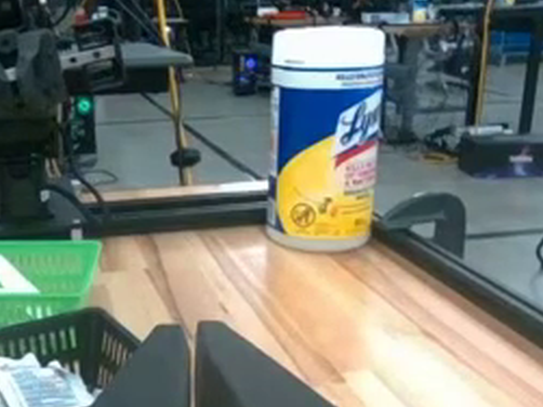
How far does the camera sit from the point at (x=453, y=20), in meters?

4.036 m

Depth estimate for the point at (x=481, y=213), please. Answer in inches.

125.8 in

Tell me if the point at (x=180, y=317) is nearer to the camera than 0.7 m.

yes

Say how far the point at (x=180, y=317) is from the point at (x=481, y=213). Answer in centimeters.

279.3 cm

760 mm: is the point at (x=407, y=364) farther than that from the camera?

no

